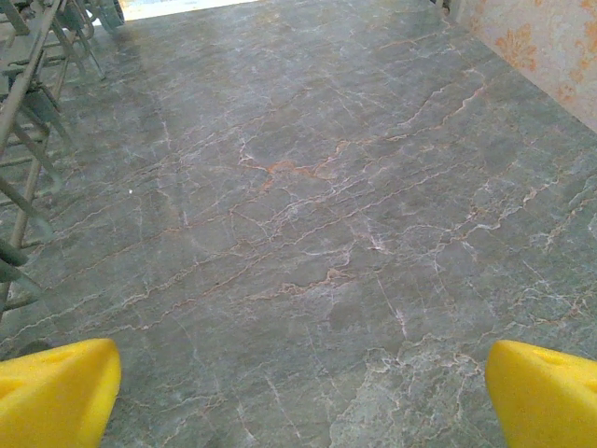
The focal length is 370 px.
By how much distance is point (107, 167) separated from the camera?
0.766 feet

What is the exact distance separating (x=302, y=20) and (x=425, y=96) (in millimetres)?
163

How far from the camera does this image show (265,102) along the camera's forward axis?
27.1 cm

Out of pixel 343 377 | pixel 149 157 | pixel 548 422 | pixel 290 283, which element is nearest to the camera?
pixel 548 422

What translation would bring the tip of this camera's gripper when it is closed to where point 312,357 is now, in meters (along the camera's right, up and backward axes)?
(0.004, -0.023, -0.060)

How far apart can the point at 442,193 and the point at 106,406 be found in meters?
0.186

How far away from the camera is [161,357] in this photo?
0.157 metres

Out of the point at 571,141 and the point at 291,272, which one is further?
the point at 571,141

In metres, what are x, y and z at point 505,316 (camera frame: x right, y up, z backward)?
(0.091, -0.043, -0.161)

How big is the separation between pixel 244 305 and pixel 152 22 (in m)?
0.332

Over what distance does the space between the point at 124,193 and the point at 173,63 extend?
0.497 feet

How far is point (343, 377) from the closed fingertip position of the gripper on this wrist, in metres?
0.064

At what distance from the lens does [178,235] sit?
0.647ft

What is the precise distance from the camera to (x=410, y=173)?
0.219 m

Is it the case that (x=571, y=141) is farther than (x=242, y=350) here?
Yes

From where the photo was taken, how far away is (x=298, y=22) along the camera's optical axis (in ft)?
1.149

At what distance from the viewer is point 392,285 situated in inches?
6.84

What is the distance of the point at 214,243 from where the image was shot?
193 mm

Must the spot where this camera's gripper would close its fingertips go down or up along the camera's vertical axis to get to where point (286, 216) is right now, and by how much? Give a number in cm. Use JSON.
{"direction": "up", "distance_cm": 3.8}

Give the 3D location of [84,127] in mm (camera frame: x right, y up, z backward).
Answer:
(-157, 68, -261)

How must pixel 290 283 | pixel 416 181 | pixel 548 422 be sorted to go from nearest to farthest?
1. pixel 548 422
2. pixel 290 283
3. pixel 416 181

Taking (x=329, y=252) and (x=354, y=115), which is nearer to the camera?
(x=329, y=252)

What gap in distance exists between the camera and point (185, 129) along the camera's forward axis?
0.255 meters

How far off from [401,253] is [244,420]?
4.11 inches

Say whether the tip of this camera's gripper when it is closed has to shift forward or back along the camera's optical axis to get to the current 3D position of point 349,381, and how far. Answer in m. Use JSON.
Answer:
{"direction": "forward", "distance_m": 0.054}

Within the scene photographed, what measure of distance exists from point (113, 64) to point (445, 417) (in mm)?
353

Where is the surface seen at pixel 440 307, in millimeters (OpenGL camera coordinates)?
(63, -39, -165)
